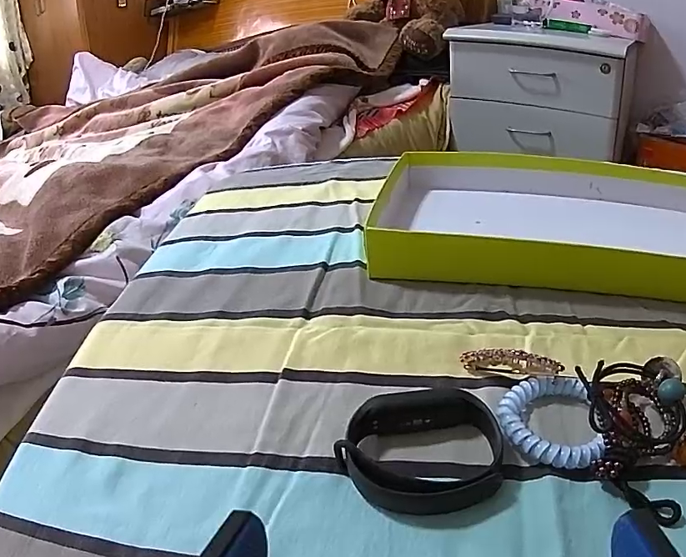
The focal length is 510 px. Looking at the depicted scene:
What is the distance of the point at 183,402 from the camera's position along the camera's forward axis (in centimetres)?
24.4

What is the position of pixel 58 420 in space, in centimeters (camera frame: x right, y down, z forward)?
(-16.1, 6.9, 24.6)

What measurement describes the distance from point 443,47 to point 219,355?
1.071 meters

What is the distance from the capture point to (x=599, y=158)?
1.001 metres

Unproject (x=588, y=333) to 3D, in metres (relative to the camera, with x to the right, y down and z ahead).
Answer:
(0.128, 0.026, 0.247)

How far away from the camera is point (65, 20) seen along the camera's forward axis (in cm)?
179.3

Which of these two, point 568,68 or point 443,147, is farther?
point 443,147

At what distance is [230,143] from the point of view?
83.2 cm

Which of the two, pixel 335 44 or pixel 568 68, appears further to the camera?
pixel 335 44

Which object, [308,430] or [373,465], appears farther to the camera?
[308,430]

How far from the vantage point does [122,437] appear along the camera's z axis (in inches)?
9.04

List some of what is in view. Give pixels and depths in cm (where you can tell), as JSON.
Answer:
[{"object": "black wristband", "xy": [419, 450], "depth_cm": 19.9}, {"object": "brown blanket", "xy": [27, 204], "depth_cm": 78.5}, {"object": "empty lime-green box", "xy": [577, 270], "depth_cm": 27.2}, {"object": "pale blue coil tie", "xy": [548, 421]}, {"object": "gold barrette", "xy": [512, 360], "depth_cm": 22.8}, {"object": "white nightstand", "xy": [541, 82], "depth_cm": 99.5}]

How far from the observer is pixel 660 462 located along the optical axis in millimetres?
172

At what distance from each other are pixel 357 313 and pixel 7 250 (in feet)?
1.933

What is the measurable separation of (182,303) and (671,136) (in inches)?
51.55

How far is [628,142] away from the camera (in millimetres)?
1182

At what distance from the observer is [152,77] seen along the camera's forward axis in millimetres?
1652

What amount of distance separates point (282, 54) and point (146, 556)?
1241mm
